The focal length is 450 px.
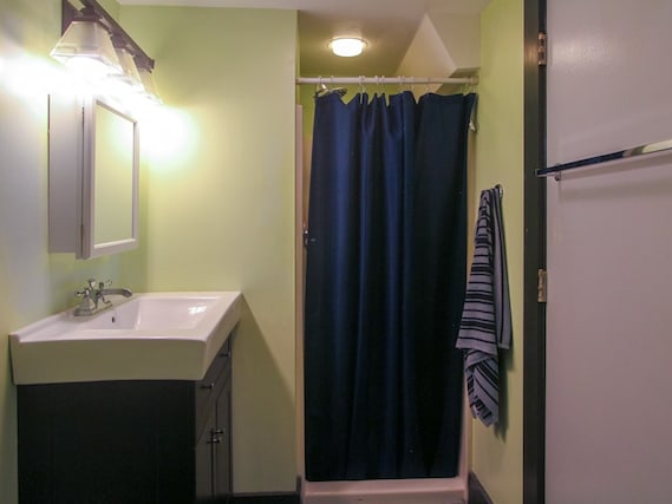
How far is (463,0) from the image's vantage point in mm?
1965

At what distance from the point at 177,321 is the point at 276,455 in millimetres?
774

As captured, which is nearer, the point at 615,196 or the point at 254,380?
the point at 615,196

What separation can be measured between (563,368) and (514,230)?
567mm

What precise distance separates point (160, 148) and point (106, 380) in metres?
1.16

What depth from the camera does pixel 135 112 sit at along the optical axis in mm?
1929

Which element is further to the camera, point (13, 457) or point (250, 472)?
point (250, 472)

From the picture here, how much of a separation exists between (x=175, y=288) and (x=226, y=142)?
70 centimetres

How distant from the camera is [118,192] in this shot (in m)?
1.77

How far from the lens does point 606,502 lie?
1.18 metres

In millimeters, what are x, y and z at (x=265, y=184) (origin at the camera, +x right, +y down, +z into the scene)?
(-323, -308, 2090)

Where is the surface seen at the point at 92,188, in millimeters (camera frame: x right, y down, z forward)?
(-800, -210, 1519)

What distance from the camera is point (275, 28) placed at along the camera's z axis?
207 cm

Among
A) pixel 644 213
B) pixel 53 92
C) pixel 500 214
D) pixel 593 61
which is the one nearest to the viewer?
pixel 644 213

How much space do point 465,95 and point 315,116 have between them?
0.73 m

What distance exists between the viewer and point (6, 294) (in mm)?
1243

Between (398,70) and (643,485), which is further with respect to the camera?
(398,70)

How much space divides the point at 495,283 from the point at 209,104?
1.48 metres

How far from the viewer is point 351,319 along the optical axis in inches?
87.5

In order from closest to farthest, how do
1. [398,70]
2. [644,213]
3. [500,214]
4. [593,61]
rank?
1. [644,213]
2. [593,61]
3. [500,214]
4. [398,70]

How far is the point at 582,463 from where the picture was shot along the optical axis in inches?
50.7

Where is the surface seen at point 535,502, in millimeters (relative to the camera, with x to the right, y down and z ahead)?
(683, 856, 1535)

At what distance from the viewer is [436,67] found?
230 cm
